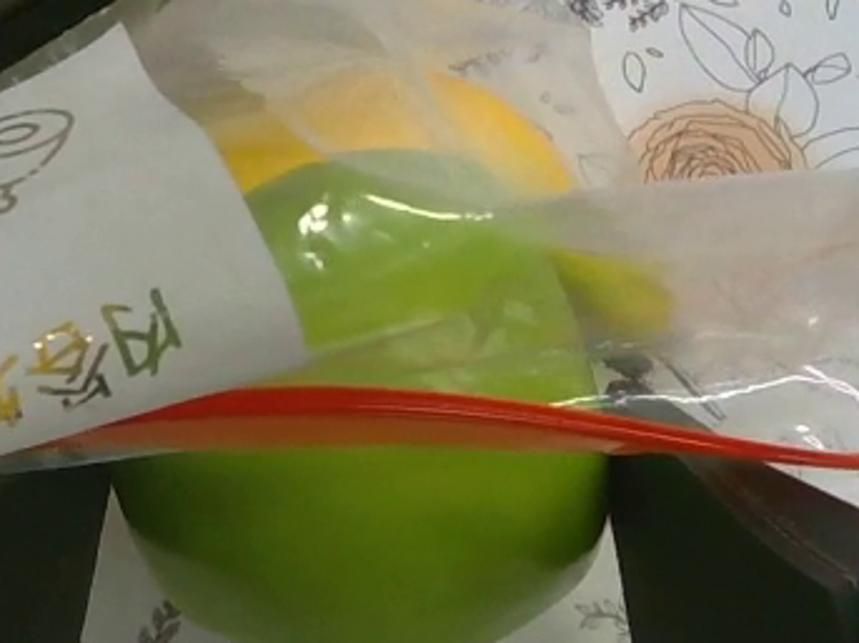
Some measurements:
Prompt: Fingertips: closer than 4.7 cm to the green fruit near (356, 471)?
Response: Yes

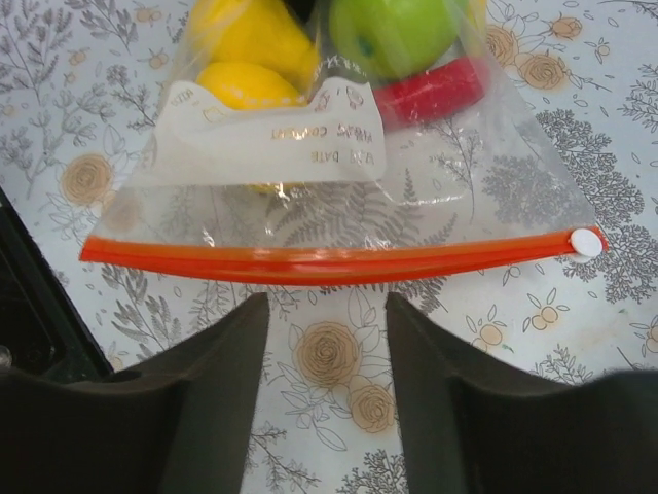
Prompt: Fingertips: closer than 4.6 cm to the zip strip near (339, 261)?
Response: Yes

